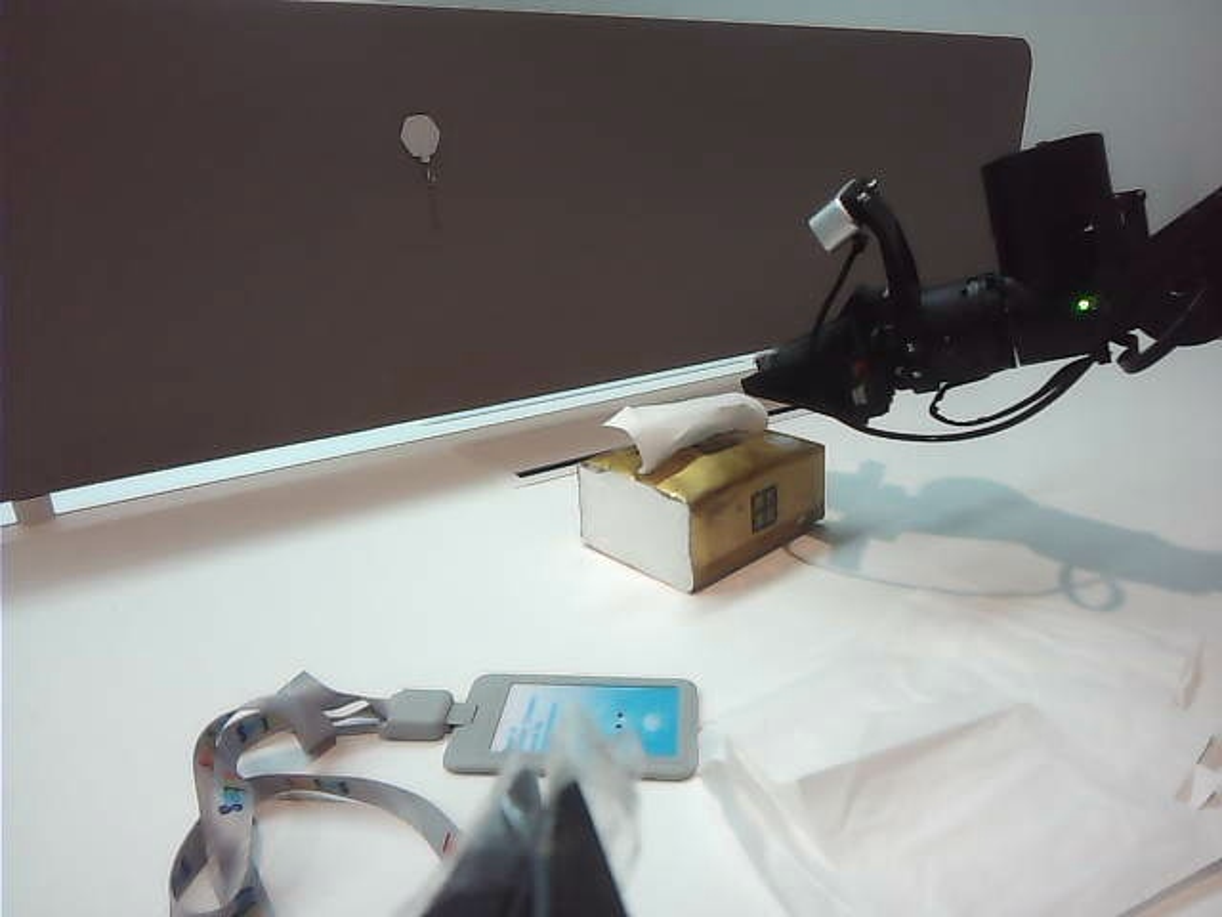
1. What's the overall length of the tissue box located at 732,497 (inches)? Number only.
6.6
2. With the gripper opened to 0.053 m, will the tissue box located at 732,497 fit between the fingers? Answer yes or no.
no
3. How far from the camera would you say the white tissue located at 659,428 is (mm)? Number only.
516
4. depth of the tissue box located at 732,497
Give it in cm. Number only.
51.4
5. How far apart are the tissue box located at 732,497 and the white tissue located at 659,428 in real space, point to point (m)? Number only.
0.059
